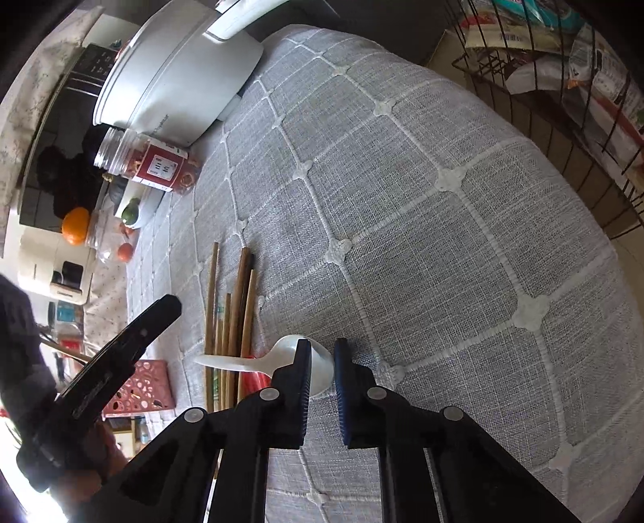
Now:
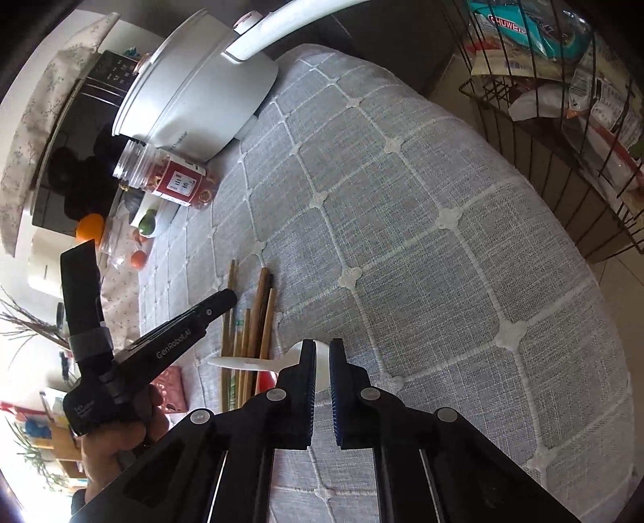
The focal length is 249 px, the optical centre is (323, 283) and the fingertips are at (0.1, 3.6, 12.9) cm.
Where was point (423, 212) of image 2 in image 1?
[420, 174]
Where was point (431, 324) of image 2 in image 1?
[435, 302]
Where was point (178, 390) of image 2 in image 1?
[164, 385]
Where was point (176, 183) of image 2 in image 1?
[157, 167]
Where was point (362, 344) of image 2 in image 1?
[355, 328]
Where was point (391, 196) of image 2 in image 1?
[382, 160]
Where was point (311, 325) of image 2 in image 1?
[295, 308]
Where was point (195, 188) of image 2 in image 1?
[176, 171]
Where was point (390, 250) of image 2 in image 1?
[383, 218]
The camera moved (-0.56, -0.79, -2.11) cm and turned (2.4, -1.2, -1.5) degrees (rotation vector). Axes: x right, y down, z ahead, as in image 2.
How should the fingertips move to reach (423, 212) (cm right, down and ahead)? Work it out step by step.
Match in image 1: (420, 174)
Lens distortion: too large to triangulate
Depth ≈ 13.2 cm
Right of the camera ≈ 5.8 cm
Down from the camera ≈ -4.1 cm
From the fingertips = (right, down, depth) - fingertips = (5.8, -4.1, 13.2) - (0.1, 3.6, 12.9) = (5.7, -7.7, 0.3) cm
Would closing now pinch that exact spot? no
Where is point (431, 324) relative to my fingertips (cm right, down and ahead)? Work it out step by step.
Match in image 1: (435, 302)
Lens distortion: too large to triangulate
Depth ≈ 12.0 cm
Right of the camera ≈ 5.6 cm
Down from the camera ≈ 2.2 cm
From the fingertips = (right, down, depth) - fingertips = (5.6, 2.2, 12.0) - (0.1, 3.6, 12.9) = (5.5, -1.4, -0.9) cm
Would closing now pinch that exact spot? no
